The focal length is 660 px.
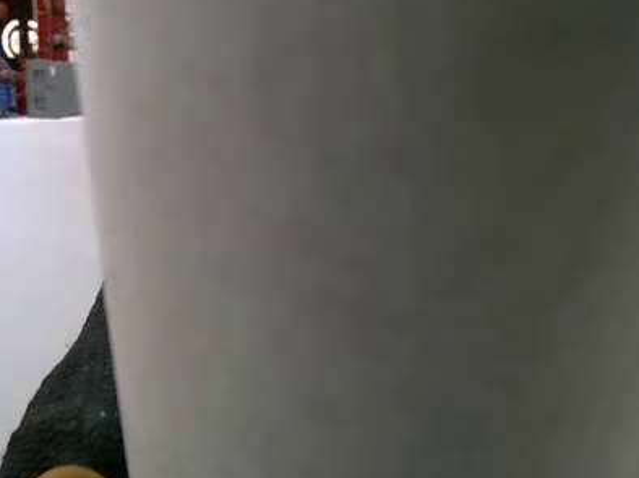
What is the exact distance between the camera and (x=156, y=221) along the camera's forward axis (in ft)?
0.185

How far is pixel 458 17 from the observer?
4.5cm

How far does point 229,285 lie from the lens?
0.055 meters

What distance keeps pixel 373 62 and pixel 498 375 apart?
0.090ft

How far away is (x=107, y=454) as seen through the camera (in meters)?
0.069

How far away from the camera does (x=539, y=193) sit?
49 millimetres

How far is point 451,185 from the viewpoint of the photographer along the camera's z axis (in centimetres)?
4.9

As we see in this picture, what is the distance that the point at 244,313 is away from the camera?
0.056m

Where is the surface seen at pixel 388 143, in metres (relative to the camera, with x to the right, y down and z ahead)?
(0.005, -0.007, 0.048)

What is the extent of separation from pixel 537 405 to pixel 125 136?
42 mm

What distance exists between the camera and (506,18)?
0.045 metres

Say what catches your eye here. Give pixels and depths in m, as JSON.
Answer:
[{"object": "leg", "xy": [409, 201], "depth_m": 0.050}]

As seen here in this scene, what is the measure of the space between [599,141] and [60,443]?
0.189 ft

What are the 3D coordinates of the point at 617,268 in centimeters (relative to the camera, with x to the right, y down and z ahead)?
(2.3, 0.2, 5.4)

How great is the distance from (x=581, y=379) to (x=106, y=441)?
0.047 m
